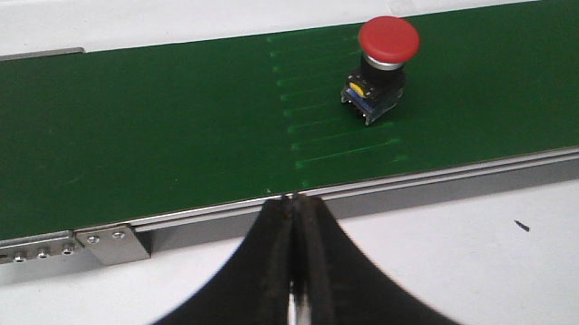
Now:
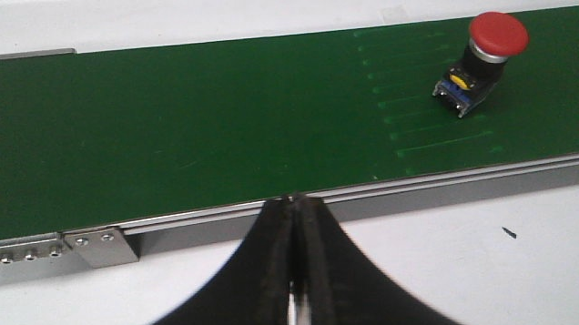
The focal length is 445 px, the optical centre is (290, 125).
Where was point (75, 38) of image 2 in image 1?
[82, 37]
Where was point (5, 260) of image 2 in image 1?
[18, 259]
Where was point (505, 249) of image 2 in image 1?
[518, 243]
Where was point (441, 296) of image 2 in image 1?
[454, 290]
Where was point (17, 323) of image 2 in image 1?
[31, 321]
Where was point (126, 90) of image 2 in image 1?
[134, 88]
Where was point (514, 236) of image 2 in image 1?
[527, 229]
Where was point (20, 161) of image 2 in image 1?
[31, 160]
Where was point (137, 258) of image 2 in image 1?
[149, 255]
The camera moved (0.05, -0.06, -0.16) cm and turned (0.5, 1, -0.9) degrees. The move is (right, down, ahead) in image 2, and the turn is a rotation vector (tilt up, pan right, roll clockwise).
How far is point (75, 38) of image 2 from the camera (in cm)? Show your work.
Match in image 1: (82, 37)
Lens distortion: small
Without the rotation = (82, 37) rotated by (-0.5, -1, 0.9) degrees = (74, 37)
Disparity in x = 74 - 75 = -1 px, too small to triangulate
Estimated depth ≈ 45.5 cm
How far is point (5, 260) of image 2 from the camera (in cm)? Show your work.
Match in image 1: (18, 259)
Lens distortion: small
Without the rotation = (18, 259) rotated by (-0.5, -1, 0.9) degrees = (4, 260)
Disparity in x = 4 - 5 = -1 px, too small to triangulate
Estimated depth ≈ 27.9 cm
